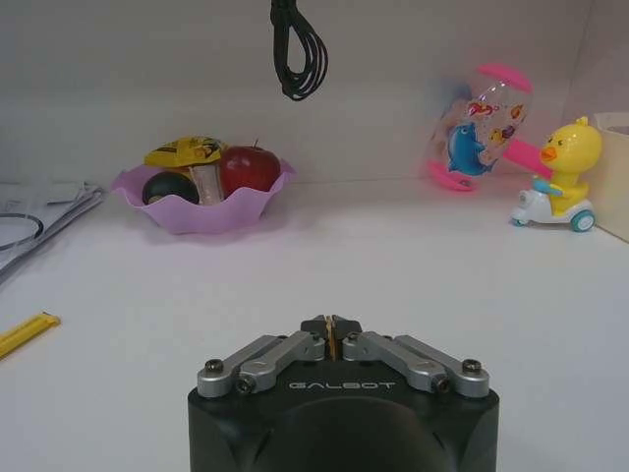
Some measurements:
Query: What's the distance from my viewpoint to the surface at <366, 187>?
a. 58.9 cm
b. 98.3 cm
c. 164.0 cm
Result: a
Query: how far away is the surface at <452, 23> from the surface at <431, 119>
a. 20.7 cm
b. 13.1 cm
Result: b
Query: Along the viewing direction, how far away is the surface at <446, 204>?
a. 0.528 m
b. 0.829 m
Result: a
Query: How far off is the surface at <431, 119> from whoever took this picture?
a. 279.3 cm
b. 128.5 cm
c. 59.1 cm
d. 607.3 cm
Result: c
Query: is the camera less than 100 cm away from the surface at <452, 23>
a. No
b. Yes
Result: b
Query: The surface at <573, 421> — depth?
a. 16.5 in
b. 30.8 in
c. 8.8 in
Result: c
